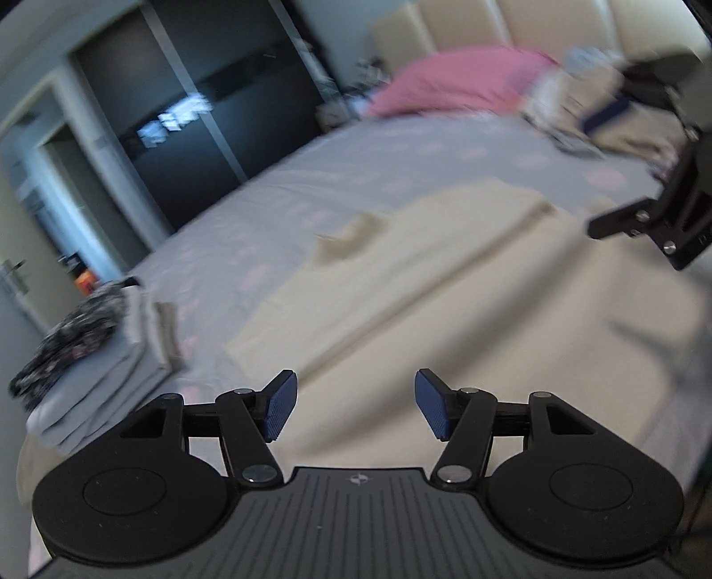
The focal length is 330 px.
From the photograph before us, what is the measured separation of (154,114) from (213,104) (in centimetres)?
47.1

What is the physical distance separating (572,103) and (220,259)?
2.868 ft

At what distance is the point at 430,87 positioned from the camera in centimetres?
100.4

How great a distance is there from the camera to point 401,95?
1.141 metres

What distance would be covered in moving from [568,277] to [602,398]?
138mm

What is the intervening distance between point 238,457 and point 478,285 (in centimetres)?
30.9

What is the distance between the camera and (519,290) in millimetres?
301

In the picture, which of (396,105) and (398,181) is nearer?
(398,181)

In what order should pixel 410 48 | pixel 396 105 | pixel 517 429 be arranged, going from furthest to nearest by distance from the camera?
pixel 410 48
pixel 396 105
pixel 517 429

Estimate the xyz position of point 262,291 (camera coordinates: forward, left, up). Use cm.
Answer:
(53.6, 16.0, 1.2)

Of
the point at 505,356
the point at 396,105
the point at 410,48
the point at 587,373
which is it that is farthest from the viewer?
the point at 410,48

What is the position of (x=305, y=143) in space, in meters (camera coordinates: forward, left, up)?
(2.448, 0.434, 1.242)

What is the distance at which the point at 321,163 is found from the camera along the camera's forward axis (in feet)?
3.669

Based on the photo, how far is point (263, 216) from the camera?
2.928 ft

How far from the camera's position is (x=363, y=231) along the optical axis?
0.469 meters

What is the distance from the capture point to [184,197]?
2.235 meters

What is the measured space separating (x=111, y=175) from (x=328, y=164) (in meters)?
1.963

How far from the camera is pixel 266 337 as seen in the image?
41.7 cm

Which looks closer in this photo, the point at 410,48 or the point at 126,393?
the point at 126,393

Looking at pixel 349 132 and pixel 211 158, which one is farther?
pixel 211 158

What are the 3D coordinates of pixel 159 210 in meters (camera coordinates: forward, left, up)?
(2.183, 1.538, 0.679)

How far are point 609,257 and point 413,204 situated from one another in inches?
13.08

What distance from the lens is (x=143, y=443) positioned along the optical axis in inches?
2.41
